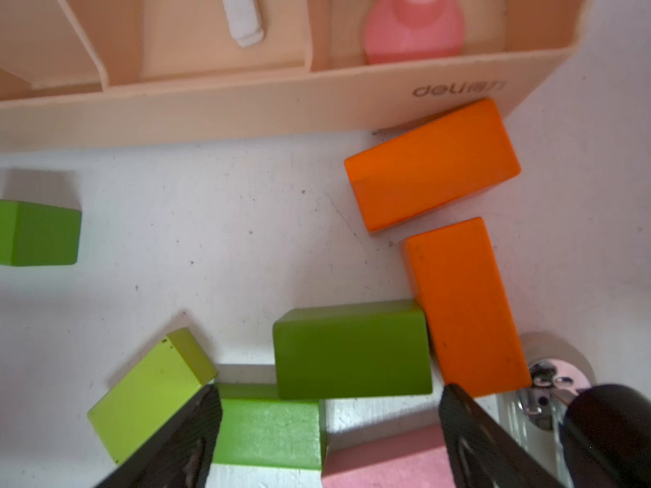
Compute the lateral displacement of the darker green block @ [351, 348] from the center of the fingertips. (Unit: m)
Right by 0.006 metres
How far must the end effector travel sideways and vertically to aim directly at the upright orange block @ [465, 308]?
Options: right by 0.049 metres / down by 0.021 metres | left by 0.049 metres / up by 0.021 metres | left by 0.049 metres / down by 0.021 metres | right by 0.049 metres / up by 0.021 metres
right by 0.049 metres / up by 0.021 metres
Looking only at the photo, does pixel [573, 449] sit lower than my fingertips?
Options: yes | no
yes
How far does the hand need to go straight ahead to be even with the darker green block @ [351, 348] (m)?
0.017 metres
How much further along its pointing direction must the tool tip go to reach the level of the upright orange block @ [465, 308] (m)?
0.020 metres
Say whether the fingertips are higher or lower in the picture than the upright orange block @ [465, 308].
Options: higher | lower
lower
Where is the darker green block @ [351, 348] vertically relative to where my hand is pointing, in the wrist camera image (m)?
Up by 0.004 metres
